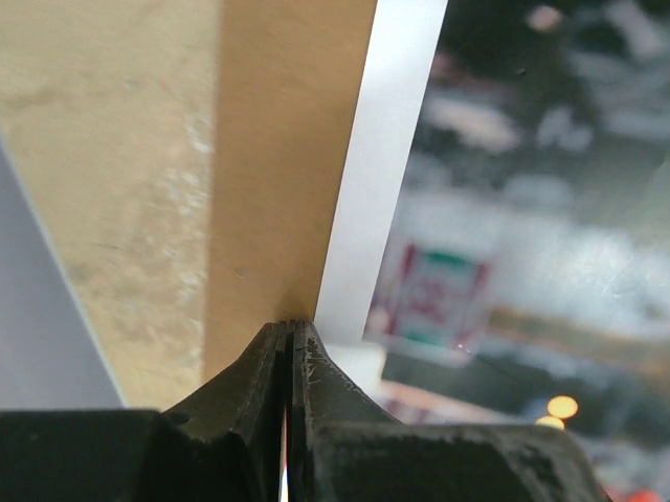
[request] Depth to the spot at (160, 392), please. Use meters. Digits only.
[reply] 0.179
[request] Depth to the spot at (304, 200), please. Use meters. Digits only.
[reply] 0.136
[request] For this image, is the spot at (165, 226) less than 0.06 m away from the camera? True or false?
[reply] False.
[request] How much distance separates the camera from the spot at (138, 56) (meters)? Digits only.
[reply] 0.129
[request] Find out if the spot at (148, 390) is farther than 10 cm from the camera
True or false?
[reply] True.
